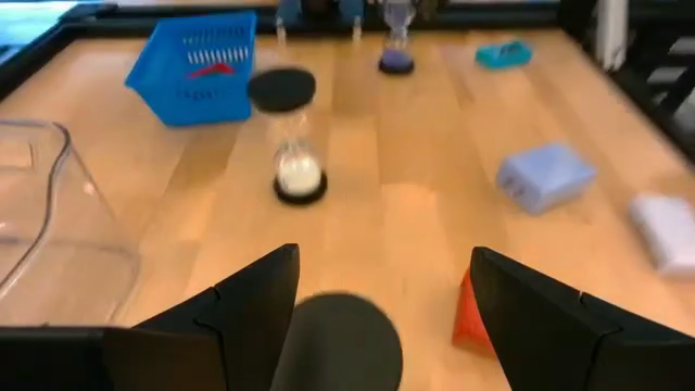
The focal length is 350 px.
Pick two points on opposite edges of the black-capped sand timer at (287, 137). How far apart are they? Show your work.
Physical span ≈ 10.6 cm
Edges: (280, 69), (295, 204)
Span in the image = √((295 - 280)² + (204 - 69)²) = 136 px
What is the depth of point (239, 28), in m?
0.428
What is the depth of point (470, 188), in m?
0.300
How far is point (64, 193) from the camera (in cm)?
30.5
